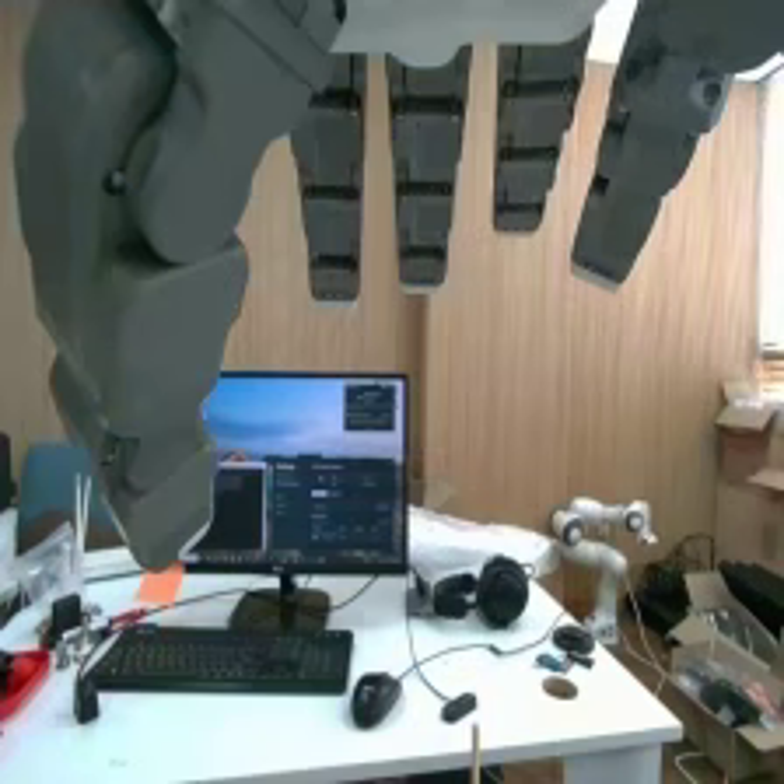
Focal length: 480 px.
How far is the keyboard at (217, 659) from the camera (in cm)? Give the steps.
Physical span ≈ 43.0 cm
Edge pixels: (107, 657), (348, 662)
Span in the image = √((348 - 107)² + (662 - 657)²) = 241 px
Distance = focal length · physical span / span in the image = 480 · 43.0 / 241 = 85.6 cm
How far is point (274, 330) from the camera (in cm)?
269.9
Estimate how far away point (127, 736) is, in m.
0.696
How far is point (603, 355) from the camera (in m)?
2.866
